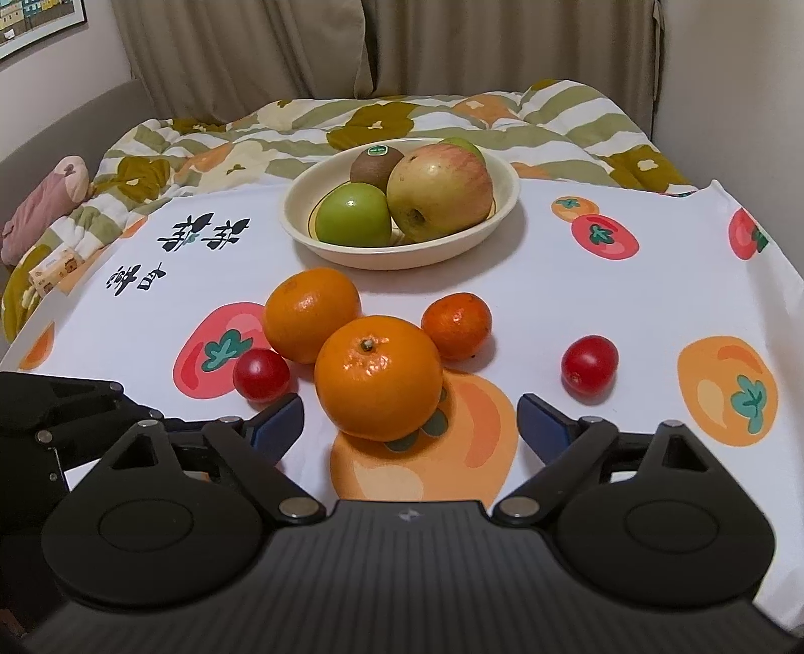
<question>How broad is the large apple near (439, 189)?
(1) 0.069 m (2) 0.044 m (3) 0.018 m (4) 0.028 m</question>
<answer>1</answer>
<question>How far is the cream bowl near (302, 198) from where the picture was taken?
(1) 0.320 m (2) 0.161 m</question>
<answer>1</answer>
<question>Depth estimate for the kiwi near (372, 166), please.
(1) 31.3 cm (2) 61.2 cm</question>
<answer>1</answer>
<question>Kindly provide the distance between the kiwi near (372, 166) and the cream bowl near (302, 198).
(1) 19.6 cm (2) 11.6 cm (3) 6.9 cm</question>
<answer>3</answer>
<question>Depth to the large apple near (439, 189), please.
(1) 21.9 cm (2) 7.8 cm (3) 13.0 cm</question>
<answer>1</answer>
